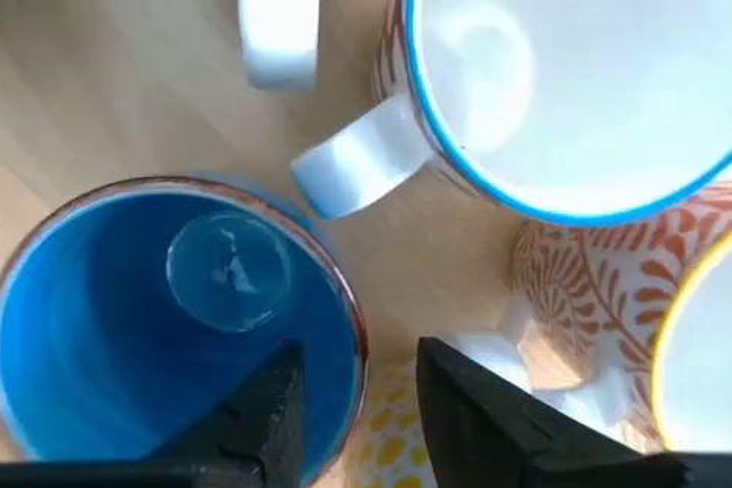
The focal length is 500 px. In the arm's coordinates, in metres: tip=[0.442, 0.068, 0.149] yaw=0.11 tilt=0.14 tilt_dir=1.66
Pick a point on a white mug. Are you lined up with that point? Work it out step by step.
White mug: at (276, 22)
Where the gripper would land: (364, 355)
Error right in the picture ≈ -0.019 m
Error up in the picture ≈ 0.072 m
Picture right, in the arm's axes = (cos(yaw), sin(yaw)) = (cos(0.11), sin(0.11)) = (0.994, 0.110)
Picture up, in the arm's axes = (-sin(yaw), cos(yaw)) = (-0.110, 0.994)
Move = error right * picture right + error up * picture up = -0.019 * (0.994, 0.110) + 0.072 * (-0.110, 0.994) = (-0.027, 0.069) m
Target = tip + move = (0.442, 0.068) + (-0.027, 0.069) = (0.415, 0.137) m
Distance to move = sqrt((-0.027)^2 + 0.069^2) = 0.074 m
Lined up (within 0.02 m)? 0.074 >= 0.02, so no
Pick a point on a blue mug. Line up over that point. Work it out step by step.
Blue mug: at (176, 273)
Where the gripper would land: (364, 355)
Error right in the picture ≈ -0.070 m
Error up in the picture ≈ -0.002 m
Picture right, in the arm's axes = (cos(yaw), sin(yaw)) = (cos(0.11), sin(0.11)) = (0.994, 0.110)
Picture up, in the arm's axes = (-sin(yaw), cos(yaw)) = (-0.110, 0.994)
Move = error right * picture right + error up * picture up = -0.070 * (0.994, 0.110) + (-0.002) * (-0.110, 0.994) = (-0.069, -0.010) m
Target = tip + move = (0.442, 0.068) + (-0.069, -0.010) = (0.373, 0.058) m
Distance to move = sqrt((-0.069)^2 + (-0.010)^2) = 0.070 m
Already lined up (within 0.02 m)? 0.070 >= 0.02, so no
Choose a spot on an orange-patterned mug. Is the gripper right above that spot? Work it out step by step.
Orange-patterned mug: at (656, 298)
Where the gripper would land: (364, 355)
Error right in the picture ≈ 0.071 m
Error up in the picture ≈ 0.011 m
Picture right, in the arm's axes = (cos(yaw), sin(yaw)) = (cos(0.11), sin(0.11)) = (0.994, 0.110)
Picture up, in the arm's axes = (-sin(yaw), cos(yaw)) = (-0.110, 0.994)
Move = error right * picture right + error up * picture up = 0.071 * (0.994, 0.110) + 0.011 * (-0.110, 0.994) = (0.069, 0.019) m
Target = tip + move = (0.442, 0.068) + (0.069, 0.019) = (0.511, 0.087) m
Distance to move = sqrt(0.069^2 + 0.019^2) = 0.072 m
Lined up (within 0.02 m)? 0.072 >= 0.02, so no
